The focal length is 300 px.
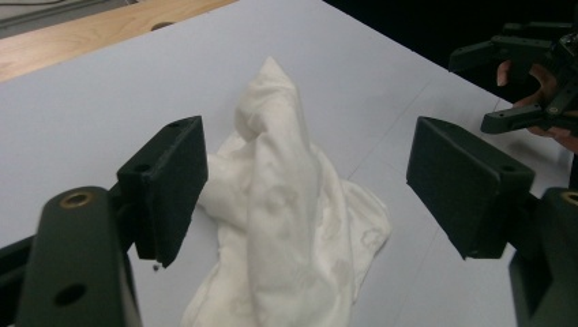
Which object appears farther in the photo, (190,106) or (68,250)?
(190,106)

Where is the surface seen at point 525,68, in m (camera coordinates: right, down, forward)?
(0.238, -0.095, 0.295)

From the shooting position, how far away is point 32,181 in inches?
8.80

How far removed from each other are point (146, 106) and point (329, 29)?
299mm

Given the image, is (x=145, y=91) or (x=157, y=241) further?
(x=145, y=91)

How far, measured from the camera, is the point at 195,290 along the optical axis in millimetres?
201

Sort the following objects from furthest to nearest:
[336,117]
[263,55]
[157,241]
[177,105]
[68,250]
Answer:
1. [263,55]
2. [336,117]
3. [177,105]
4. [157,241]
5. [68,250]

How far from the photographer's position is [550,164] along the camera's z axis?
1.161ft

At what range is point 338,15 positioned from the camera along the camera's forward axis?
48.3cm

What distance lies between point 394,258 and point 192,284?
6.30 inches

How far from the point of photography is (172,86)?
0.314 metres

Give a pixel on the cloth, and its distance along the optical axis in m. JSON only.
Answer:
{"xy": [291, 225], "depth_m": 0.156}

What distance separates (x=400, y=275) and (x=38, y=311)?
241 millimetres

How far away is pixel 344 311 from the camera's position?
0.168 metres

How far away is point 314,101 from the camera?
34.5cm

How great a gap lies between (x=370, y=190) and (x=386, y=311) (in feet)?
0.347

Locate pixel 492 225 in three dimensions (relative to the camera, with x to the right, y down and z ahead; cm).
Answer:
(5.4, 1.6, 7.7)

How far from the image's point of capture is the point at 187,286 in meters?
0.201
